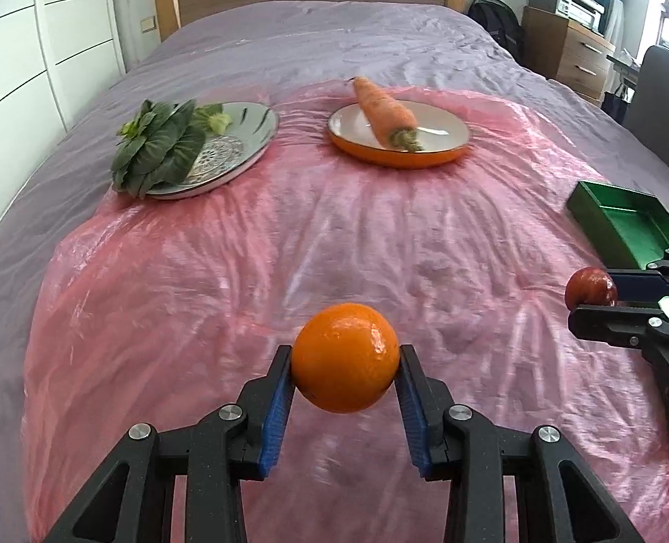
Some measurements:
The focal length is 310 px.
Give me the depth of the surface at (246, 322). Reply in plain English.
Measured from the camera, the surface at (246, 322) is 7.2 inches away.

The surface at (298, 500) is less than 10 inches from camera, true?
Yep.

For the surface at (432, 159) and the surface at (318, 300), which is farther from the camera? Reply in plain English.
Out of the surface at (432, 159) and the surface at (318, 300), the one further from the camera is the surface at (432, 159).

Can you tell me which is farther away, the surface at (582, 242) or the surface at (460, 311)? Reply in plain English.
Ranking the surface at (582, 242) and the surface at (460, 311) by depth, the farther comes out as the surface at (582, 242).

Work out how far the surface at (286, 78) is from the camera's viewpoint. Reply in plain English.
Relative to the camera, the surface at (286, 78) sits at a depth of 17.6 inches.

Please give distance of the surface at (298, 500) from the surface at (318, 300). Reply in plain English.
The segment joining the surface at (298, 500) and the surface at (318, 300) has a length of 4.7 inches.

